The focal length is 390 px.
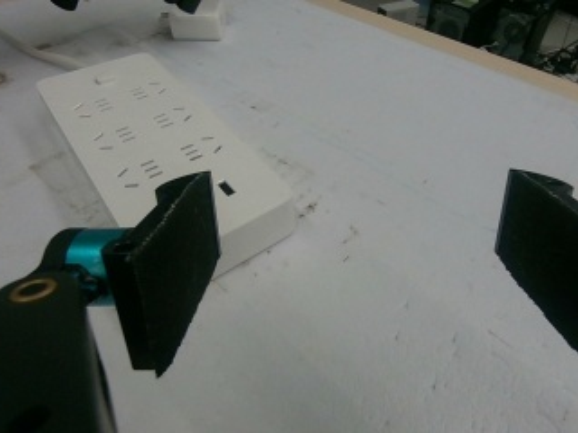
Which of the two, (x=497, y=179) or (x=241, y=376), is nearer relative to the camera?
(x=241, y=376)

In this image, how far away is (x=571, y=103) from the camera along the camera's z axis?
1.067 ft

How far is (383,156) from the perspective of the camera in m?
0.284

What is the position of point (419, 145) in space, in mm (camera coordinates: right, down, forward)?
(100, -55, 292)

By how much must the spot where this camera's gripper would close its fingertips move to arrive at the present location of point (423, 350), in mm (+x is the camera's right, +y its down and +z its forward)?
(46, 59, 74)

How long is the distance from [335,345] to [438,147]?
179mm

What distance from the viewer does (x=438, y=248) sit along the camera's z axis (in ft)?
0.741

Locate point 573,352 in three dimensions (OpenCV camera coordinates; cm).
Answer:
(14.0, 6.7, 18.0)

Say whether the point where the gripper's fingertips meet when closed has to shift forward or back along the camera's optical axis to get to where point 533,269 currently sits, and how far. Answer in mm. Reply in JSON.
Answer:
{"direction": "back", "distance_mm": 19}

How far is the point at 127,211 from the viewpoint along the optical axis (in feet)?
0.700

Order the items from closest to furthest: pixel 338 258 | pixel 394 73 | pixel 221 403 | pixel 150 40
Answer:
pixel 221 403, pixel 338 258, pixel 394 73, pixel 150 40

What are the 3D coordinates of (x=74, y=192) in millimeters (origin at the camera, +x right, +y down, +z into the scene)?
(-138, -16, 268)

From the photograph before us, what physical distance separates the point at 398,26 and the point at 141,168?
360 mm

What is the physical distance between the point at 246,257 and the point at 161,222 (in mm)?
139

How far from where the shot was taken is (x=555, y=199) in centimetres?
8.3

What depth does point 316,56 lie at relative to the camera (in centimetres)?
39.2

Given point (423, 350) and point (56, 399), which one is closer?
point (56, 399)

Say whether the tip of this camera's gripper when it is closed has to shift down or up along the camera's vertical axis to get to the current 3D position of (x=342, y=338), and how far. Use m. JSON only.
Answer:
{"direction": "down", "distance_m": 0.054}

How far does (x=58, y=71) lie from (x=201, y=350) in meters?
0.320

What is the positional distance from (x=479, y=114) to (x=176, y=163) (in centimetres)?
24.7

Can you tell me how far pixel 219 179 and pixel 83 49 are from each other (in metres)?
0.284

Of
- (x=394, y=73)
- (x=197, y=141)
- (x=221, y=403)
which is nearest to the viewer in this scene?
(x=221, y=403)

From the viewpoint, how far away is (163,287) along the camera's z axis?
0.083m

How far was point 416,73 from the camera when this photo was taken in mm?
367

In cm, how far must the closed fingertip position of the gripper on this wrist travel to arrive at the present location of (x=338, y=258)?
11.4

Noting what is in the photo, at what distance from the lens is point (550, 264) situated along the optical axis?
0.085 metres

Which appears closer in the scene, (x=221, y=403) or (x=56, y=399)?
(x=56, y=399)
